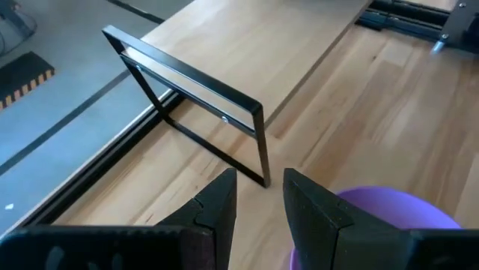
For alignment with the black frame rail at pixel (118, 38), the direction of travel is left.
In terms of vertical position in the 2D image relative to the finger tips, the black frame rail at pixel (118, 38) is further up.
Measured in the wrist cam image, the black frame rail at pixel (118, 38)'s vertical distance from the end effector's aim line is 6.6cm up.
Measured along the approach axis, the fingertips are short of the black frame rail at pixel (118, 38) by 16.3cm.
